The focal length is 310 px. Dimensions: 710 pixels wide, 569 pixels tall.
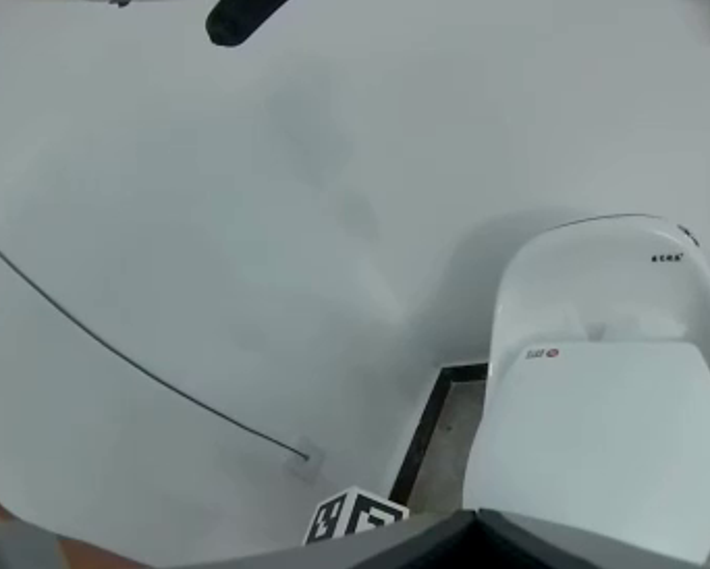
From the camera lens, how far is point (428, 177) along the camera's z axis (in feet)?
2.607

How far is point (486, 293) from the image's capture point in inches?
34.87

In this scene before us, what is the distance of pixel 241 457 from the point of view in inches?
25.15

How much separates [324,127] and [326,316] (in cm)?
50.5

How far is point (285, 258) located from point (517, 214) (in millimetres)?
600

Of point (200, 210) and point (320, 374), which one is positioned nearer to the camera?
point (200, 210)

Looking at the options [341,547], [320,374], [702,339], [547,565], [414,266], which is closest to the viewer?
[547,565]

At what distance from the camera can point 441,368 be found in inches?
46.10

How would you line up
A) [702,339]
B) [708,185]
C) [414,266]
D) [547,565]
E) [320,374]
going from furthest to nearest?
1. [414,266]
2. [320,374]
3. [708,185]
4. [702,339]
5. [547,565]

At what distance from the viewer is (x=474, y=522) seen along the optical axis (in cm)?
7.6

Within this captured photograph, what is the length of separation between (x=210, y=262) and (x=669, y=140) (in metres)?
1.007

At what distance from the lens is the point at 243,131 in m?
0.881

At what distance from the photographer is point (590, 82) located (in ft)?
1.571

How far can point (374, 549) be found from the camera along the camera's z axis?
0.067 m

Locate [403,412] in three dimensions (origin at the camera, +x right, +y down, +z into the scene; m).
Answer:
(0.146, 0.422, 0.991)

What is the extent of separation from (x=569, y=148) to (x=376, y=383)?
32.36 inches

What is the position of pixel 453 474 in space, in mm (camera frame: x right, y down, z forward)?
(279, 597, 840)

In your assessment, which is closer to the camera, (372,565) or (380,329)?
(372,565)

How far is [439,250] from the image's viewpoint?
2.943 ft

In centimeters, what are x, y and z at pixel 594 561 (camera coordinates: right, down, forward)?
(5.1, 6.4, 4.0)

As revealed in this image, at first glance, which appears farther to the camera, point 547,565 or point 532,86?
point 532,86

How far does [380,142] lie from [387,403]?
0.750 metres

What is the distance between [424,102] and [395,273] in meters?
0.506
